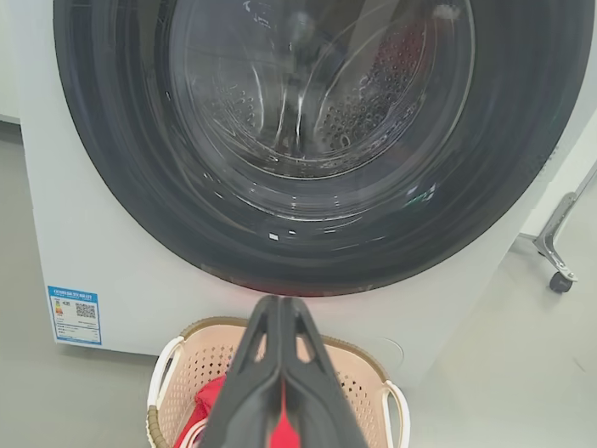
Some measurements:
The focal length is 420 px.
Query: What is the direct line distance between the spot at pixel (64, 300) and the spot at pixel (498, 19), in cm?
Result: 57.3
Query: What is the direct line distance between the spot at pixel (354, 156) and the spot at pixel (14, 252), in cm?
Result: 62.7
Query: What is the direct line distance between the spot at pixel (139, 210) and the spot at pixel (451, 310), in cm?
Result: 41.4
